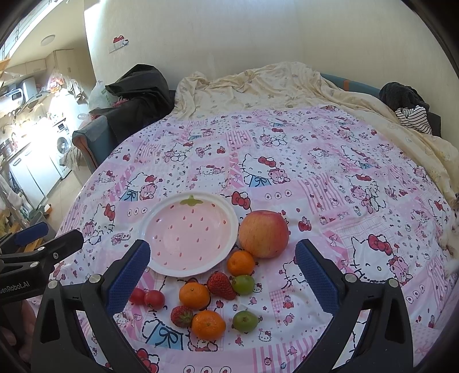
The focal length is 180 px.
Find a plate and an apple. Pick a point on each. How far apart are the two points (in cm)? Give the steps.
Plate: pixel (190, 231), depth ≈ 34.2 cm
Apple: pixel (263, 231), depth ≈ 24.7 cm
Difference across the image ≈ 12.5 cm
Depth difference = 34.2 − 24.7 = 9.5 cm
Distance = √(difference across the image² + depth difference²) = √(12.5² + 9.5²) = 15.7 cm
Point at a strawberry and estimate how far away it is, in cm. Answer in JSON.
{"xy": [219, 285], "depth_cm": 22.3}
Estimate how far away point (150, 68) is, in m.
1.119
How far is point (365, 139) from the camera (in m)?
0.494
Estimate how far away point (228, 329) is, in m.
0.183
